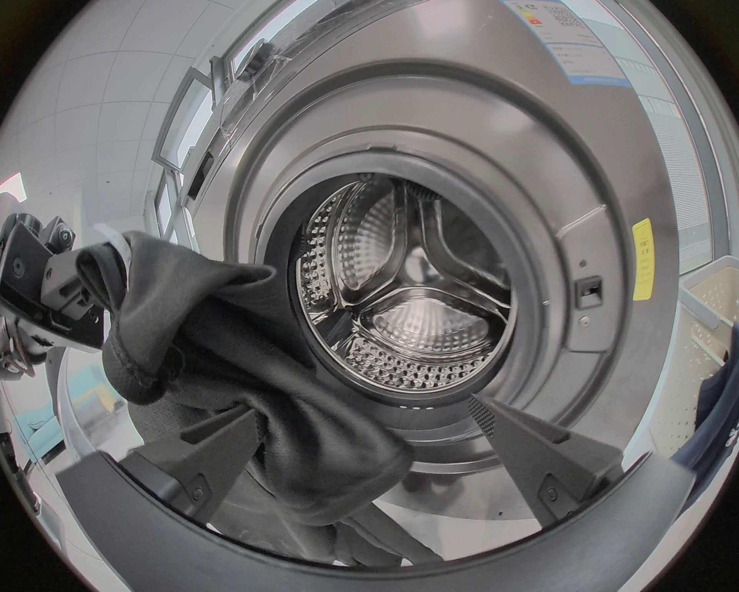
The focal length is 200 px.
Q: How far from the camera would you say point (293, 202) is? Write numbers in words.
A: seventeen centimetres
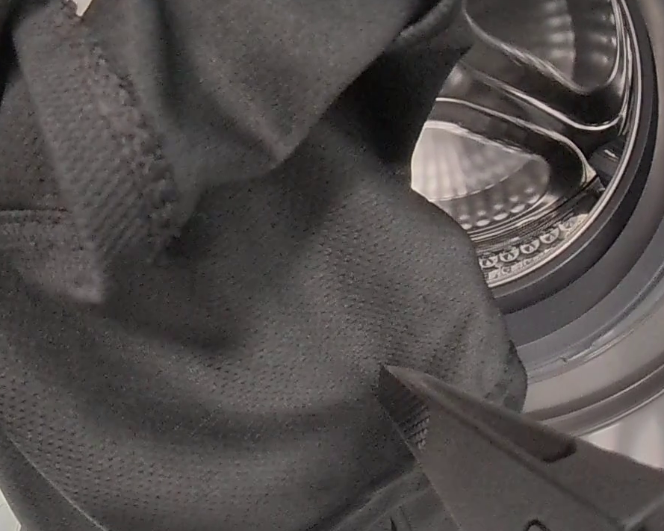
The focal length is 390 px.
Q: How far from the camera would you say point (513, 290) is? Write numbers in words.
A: twenty-nine centimetres
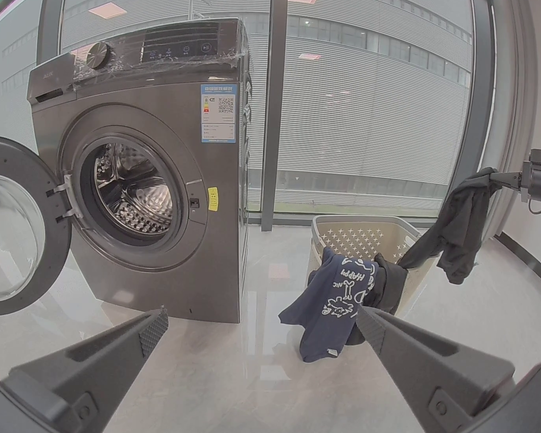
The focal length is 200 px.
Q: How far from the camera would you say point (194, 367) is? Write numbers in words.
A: fifty-one centimetres
